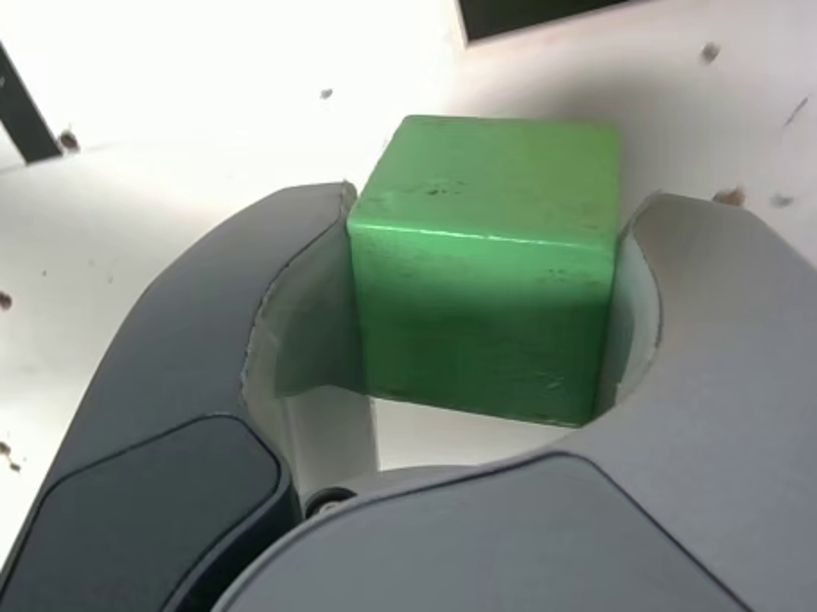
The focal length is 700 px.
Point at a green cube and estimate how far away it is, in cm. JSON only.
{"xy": [483, 219], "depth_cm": 10.5}
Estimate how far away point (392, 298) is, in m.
0.112
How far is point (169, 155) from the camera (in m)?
0.279
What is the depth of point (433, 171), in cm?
11.7
